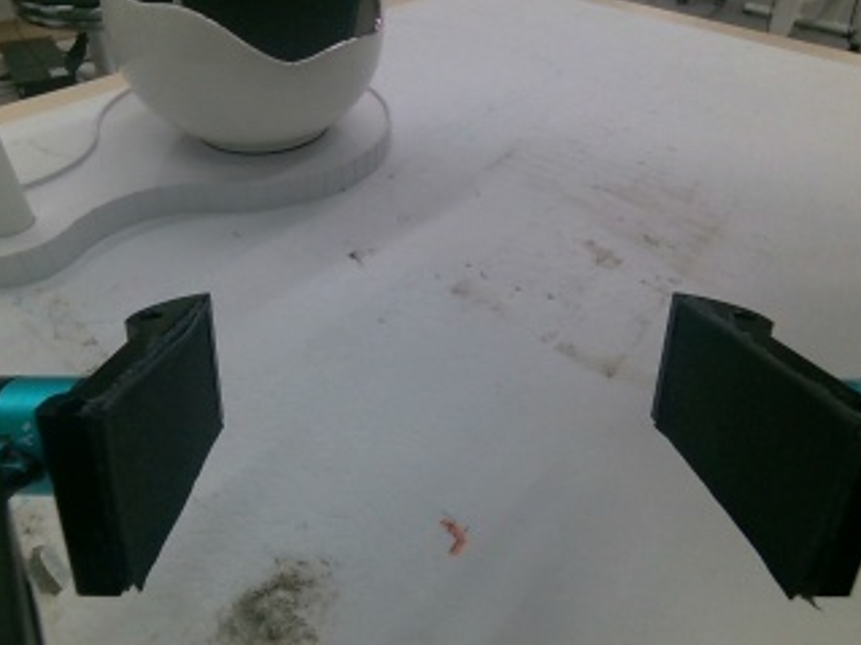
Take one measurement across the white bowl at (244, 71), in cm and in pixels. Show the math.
Physical size ≈ 11.2 cm
Edge pixels: (123, 68), (362, 94)
Size in pixels = sqrt((362 - 123)^2 + (94 - 68)^2) = 240 px
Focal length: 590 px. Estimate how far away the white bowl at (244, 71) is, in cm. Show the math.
Depth = focal length * physical size / size in pixels = 590 * 11.2 / 240 = 27.5 cm
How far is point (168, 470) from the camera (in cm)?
8.1
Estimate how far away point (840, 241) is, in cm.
30.1
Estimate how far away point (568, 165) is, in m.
0.347
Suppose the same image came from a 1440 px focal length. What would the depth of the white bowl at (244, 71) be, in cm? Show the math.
Depth = focal length * physical size / size in pixels = 1440 * 11.2 / 240 = 67.2 cm
